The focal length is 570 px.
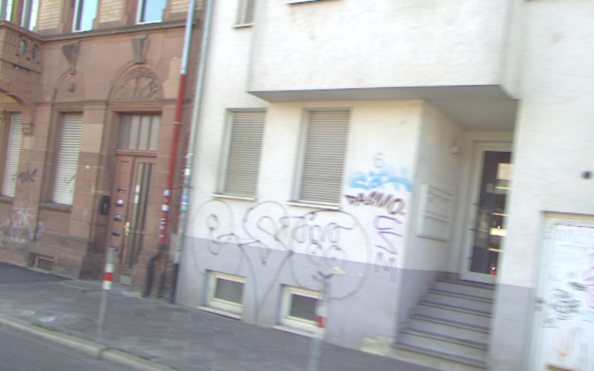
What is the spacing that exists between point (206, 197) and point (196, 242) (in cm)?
76

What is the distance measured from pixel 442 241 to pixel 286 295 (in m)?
2.56

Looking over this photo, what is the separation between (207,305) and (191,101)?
3488mm

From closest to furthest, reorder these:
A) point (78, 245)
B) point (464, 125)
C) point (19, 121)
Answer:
point (464, 125) → point (78, 245) → point (19, 121)

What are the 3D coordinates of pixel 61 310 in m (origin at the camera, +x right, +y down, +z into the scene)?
(-3.41, 1.77, 8.56)

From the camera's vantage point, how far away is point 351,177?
8.32m

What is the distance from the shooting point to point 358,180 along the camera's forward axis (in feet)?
27.0

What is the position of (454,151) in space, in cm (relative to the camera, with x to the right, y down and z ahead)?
(244, -52, 870)

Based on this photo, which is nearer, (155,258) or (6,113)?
(155,258)

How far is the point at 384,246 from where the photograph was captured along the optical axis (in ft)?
25.7

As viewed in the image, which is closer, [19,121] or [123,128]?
[123,128]

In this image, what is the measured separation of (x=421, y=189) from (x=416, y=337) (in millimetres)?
1966

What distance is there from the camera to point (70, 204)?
12.8 m

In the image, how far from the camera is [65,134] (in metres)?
13.2

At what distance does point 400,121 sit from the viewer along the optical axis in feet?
26.1

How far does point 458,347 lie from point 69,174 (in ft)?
30.5

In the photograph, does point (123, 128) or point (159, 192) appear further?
point (123, 128)

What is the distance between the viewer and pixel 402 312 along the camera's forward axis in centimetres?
760

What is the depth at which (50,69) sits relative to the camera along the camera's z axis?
13.3m

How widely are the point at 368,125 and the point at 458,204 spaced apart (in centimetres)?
209

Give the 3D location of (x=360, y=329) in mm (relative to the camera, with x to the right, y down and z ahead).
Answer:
(896, 1950, 7844)

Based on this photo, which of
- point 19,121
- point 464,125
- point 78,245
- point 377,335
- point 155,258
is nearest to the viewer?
point 377,335

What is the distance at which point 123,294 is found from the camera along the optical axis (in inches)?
414
